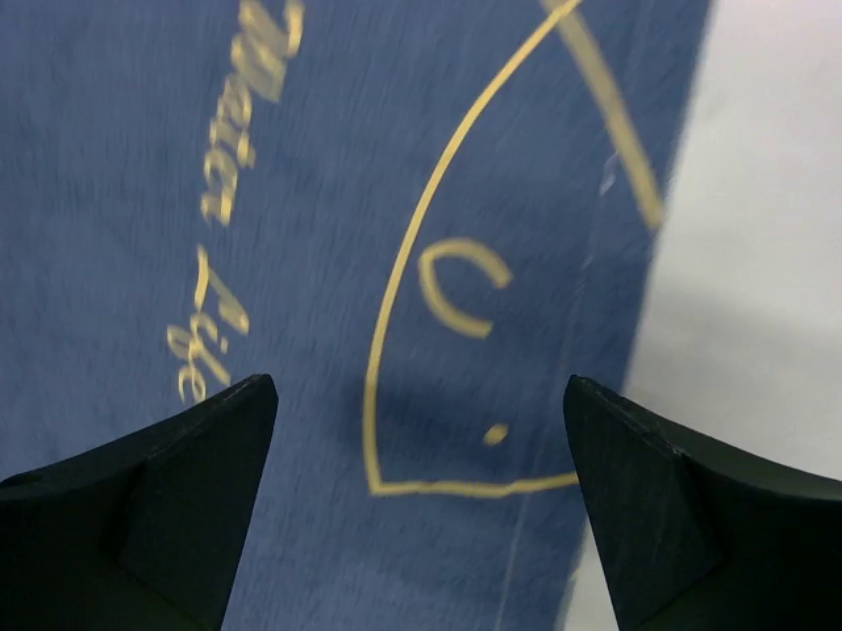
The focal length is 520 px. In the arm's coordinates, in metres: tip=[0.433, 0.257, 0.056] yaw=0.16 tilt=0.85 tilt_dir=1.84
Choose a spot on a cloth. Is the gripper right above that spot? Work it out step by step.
Cloth: at (330, 263)
Where the gripper would land: (432, 368)
Error right in the picture: about -0.036 m
Error up in the picture: about 0.039 m
Picture right, in the arm's axes = (cos(yaw), sin(yaw)) = (cos(0.16), sin(0.16)) = (0.987, 0.159)
Picture up, in the arm's axes = (-sin(yaw), cos(yaw)) = (-0.159, 0.987)
Move = error right * picture right + error up * picture up = -0.036 * (0.987, 0.159) + 0.039 * (-0.159, 0.987) = (-0.042, 0.033) m
Goal = tip + move = (0.433, 0.257) + (-0.042, 0.033) = (0.391, 0.290) m
Distance to move = sqrt((-0.042)^2 + 0.033^2) = 0.053 m
Lined up (within 0.02 m)? 0.053 >= 0.02, so no
